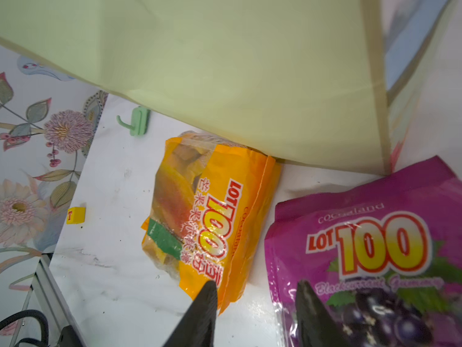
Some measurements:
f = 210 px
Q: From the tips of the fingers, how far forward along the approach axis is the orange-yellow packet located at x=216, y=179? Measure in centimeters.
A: 8.9 cm.
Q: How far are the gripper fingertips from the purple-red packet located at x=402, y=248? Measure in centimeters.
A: 8.7 cm.
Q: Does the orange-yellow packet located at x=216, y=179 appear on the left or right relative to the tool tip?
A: Left.
